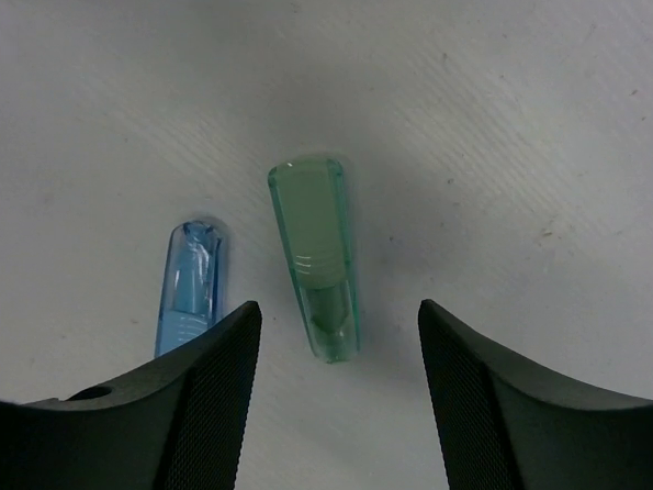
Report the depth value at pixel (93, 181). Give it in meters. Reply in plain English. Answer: The camera sees pixel (93, 181) at a depth of 0.175 m.
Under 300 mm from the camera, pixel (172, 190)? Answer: yes
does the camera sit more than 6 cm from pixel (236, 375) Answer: yes
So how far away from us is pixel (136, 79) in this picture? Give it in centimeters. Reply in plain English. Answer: Pixel (136, 79) is at a depth of 16.1 cm.
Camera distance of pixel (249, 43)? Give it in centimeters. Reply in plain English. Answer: From where the picture was taken, pixel (249, 43) is about 15.3 cm away.
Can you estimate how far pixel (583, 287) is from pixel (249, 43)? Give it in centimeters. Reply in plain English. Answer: The actual distance between pixel (249, 43) and pixel (583, 287) is close to 15.8 cm.
